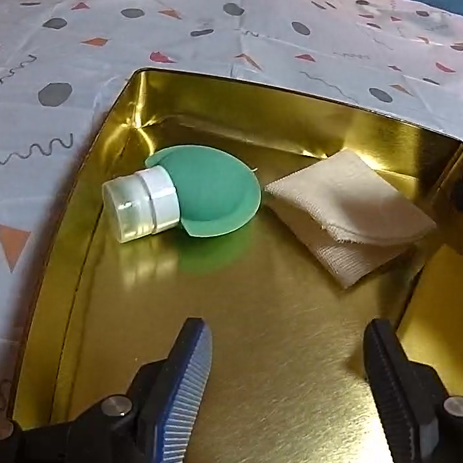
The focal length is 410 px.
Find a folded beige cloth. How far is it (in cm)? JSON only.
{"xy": [349, 215], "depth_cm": 24.8}
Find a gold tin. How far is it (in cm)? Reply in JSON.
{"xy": [77, 235], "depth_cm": 18.0}
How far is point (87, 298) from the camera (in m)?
0.186
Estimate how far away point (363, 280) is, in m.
0.250
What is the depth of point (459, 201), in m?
0.246
